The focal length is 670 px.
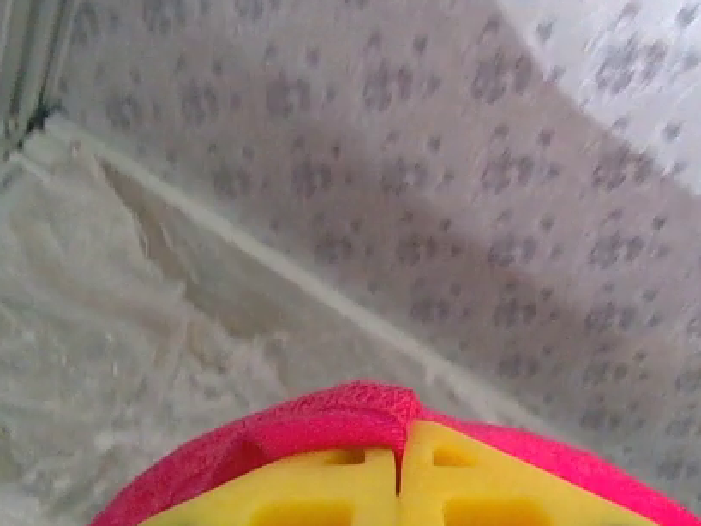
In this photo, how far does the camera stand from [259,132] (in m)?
0.58

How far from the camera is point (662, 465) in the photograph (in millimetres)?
749

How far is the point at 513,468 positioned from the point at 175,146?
58.9 cm

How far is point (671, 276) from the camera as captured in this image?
546 mm

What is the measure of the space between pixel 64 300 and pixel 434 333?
35.1cm

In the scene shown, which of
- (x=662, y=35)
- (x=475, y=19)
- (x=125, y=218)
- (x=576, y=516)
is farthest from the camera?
(x=125, y=218)

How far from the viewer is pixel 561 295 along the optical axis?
0.60 metres

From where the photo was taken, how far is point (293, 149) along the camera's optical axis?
578 millimetres

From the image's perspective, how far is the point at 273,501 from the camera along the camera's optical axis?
0.241 ft

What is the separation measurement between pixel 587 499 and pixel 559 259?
1.725 ft

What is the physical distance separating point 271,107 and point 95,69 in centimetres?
16.6

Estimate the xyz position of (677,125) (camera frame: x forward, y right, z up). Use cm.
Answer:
(44.4, 22.5, 9.4)

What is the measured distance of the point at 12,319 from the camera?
20.58 inches

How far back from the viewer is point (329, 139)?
0.56 meters

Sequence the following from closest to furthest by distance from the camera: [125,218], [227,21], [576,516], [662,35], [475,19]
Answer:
[576,516]
[662,35]
[475,19]
[227,21]
[125,218]

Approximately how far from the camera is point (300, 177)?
23.57 inches

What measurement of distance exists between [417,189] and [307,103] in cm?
11.6

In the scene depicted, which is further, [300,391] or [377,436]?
[300,391]

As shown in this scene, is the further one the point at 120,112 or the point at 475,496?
the point at 120,112

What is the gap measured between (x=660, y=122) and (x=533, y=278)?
0.635 feet

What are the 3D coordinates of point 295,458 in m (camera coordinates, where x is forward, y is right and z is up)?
(0.082, -0.006, -0.023)

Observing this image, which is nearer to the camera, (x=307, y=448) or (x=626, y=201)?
(x=307, y=448)

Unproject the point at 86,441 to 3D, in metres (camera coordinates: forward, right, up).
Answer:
(0.510, -0.192, -0.129)
